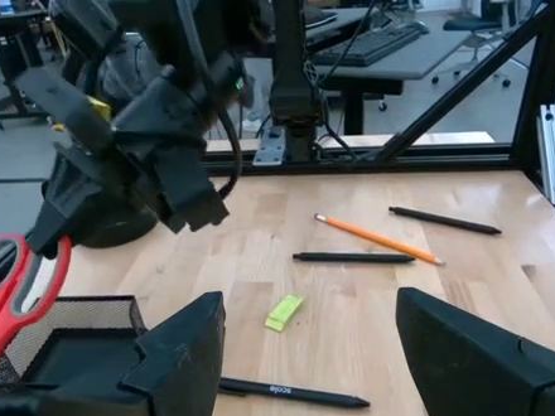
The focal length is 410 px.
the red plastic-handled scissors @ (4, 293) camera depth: 29.3cm
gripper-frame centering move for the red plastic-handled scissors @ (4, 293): left 20.4cm, down 8.7cm
